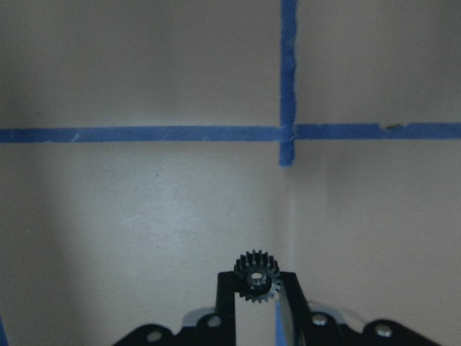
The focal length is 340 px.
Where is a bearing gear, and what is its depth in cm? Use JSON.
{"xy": [256, 270], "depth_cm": 14.9}
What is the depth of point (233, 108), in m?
0.21
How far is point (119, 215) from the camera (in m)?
0.24
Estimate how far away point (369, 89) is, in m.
0.20
